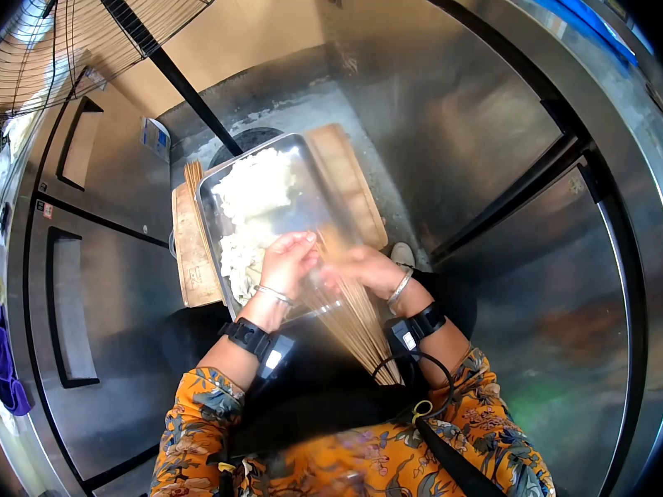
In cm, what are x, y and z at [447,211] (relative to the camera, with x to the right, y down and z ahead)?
(23.8, -7.7, 48.0)

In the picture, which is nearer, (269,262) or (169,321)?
(269,262)

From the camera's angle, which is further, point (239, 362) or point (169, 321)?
point (169, 321)

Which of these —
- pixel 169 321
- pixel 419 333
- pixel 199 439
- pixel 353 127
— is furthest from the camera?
pixel 353 127

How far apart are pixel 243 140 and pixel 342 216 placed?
73.4 cm

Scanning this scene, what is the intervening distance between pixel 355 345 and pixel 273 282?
161 mm

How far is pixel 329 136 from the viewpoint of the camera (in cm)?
56.9

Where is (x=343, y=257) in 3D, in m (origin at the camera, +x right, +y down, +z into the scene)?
(0.017, 0.013, 0.381)

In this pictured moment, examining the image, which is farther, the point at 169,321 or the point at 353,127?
the point at 353,127

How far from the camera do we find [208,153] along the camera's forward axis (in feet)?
3.42

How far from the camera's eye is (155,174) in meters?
0.74

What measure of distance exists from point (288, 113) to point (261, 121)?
0.14 meters

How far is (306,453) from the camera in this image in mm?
194

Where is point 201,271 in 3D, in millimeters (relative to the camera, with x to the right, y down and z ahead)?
(-300, 51, 535)

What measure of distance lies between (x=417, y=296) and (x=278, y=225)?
1.111 feet

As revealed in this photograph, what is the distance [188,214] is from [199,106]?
322mm

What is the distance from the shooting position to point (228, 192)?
1.613ft

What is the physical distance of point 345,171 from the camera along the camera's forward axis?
1.777 feet

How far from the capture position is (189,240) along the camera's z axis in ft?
1.83

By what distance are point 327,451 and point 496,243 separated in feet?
1.57

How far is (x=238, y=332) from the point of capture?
0.989 ft

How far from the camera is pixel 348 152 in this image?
554 millimetres

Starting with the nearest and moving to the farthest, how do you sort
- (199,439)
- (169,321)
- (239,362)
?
(199,439) < (239,362) < (169,321)
